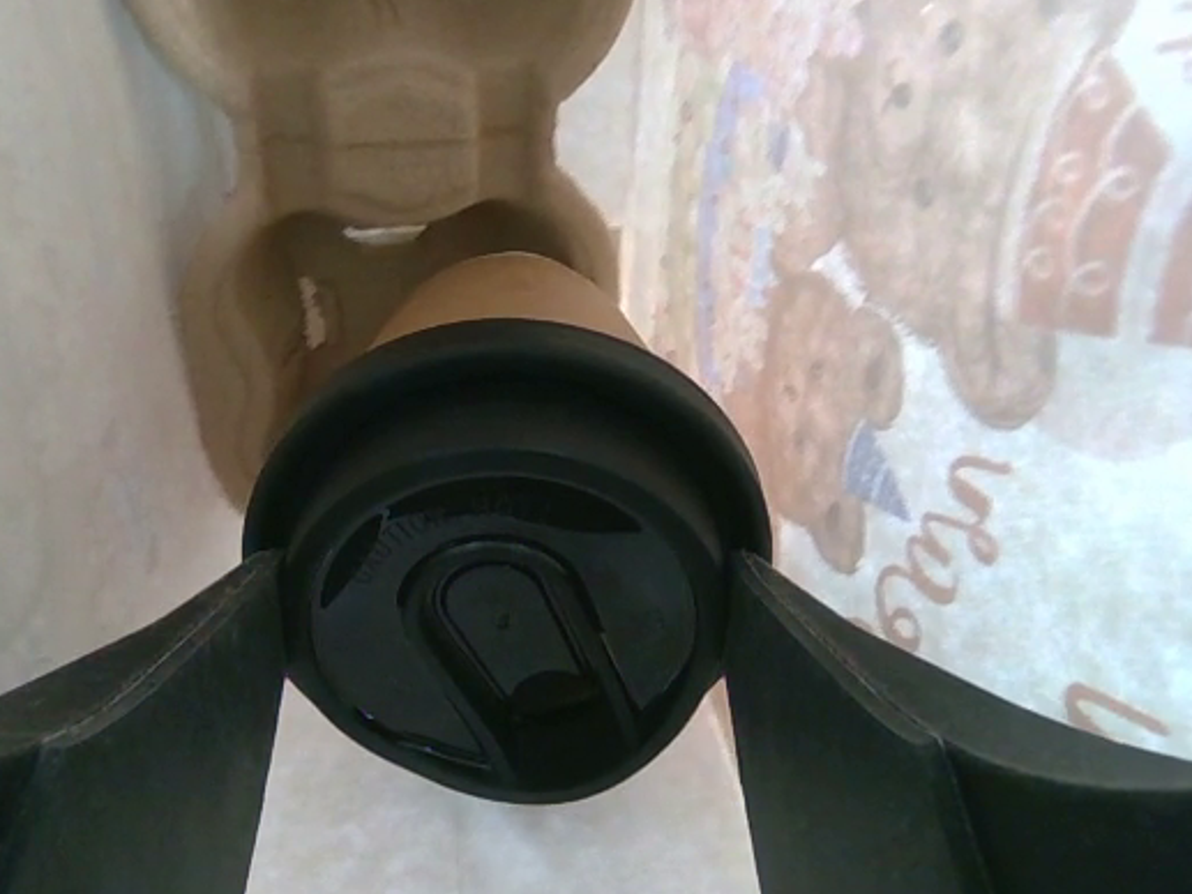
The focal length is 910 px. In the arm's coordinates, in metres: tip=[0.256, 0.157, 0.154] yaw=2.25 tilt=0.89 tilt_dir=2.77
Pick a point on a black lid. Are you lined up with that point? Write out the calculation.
Black lid: at (506, 510)
Spot straight below the gripper: (506, 568)
Offset right in the image: about -0.008 m
Offset up in the image: about 0.018 m
Image right, in the arm's axes = (cos(yaw), sin(yaw)) = (cos(2.25), sin(2.25)) = (-0.628, 0.778)
Image up, in the arm's axes = (-sin(yaw), cos(yaw)) = (-0.778, -0.628)
Move = offset right * image right + offset up * image up = -0.008 * (-0.628, 0.778) + 0.018 * (-0.778, -0.628) = (-0.009, -0.018) m
New position = tip + move = (0.256, 0.157) + (-0.009, -0.018) = (0.247, 0.139) m
Distance to move = sqrt((-0.009)^2 + (-0.018)^2) = 0.02012 m
Lined up (within 0.02 m)? 0.02012 >= 0.02, so no
